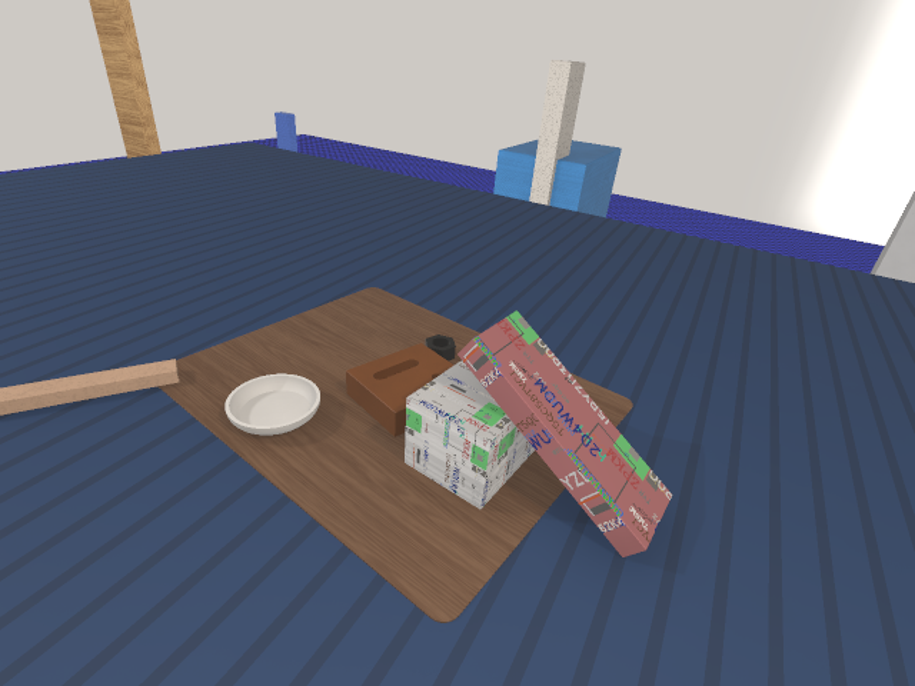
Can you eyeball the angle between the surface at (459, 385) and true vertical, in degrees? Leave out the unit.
90

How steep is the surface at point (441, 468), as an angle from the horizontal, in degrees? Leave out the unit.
90

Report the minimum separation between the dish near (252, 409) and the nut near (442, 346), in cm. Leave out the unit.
10.7

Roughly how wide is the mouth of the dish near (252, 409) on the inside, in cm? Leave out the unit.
6.0

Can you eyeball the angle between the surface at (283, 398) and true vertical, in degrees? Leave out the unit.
89

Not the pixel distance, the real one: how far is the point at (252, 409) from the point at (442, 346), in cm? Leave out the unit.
17.5

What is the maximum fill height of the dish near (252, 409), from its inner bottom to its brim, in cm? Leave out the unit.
1.0

